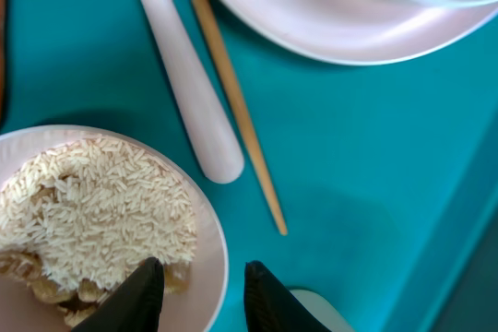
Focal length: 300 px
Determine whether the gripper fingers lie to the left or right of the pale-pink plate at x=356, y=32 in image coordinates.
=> left
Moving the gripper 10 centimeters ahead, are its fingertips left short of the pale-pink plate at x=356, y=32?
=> No
